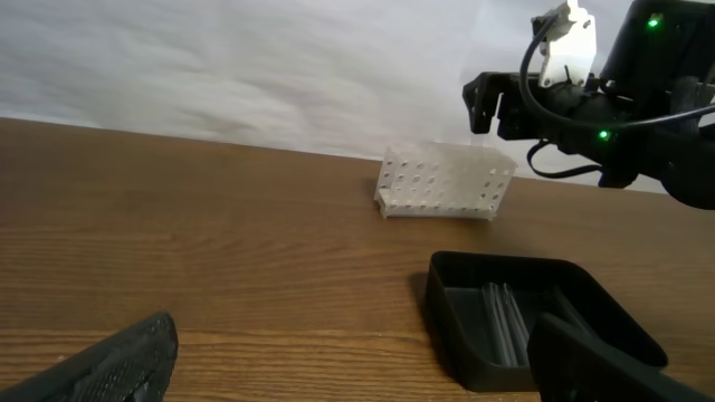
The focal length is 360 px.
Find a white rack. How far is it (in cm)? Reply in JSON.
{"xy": [441, 181], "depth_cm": 49.4}
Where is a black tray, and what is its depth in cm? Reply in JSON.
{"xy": [447, 303], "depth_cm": 32.2}
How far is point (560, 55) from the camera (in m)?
0.343
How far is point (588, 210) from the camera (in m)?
0.652
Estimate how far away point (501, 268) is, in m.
0.386
